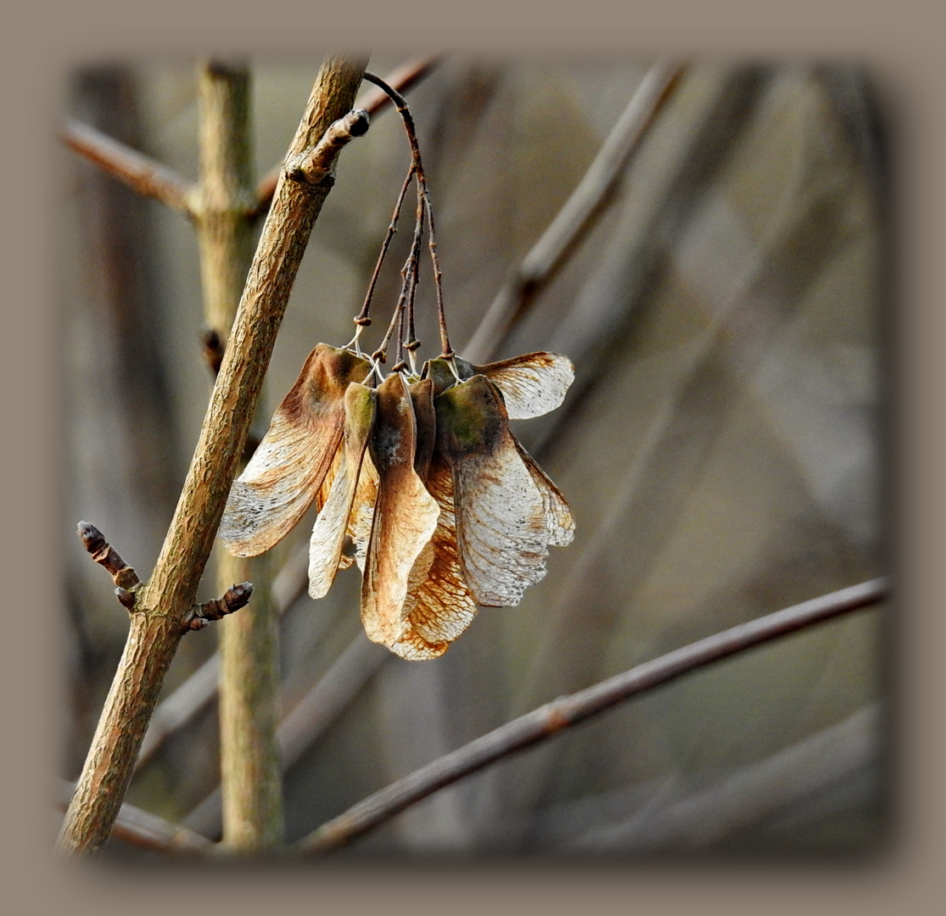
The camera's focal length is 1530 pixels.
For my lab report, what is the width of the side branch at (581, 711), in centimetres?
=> 0.5 centimetres
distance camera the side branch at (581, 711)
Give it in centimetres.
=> 30.1 centimetres
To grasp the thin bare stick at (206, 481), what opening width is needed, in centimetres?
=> 0.6 centimetres
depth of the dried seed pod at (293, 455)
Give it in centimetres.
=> 25.0 centimetres
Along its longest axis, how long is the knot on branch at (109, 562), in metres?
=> 0.015 metres
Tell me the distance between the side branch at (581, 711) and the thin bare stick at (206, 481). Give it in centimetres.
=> 10.0 centimetres
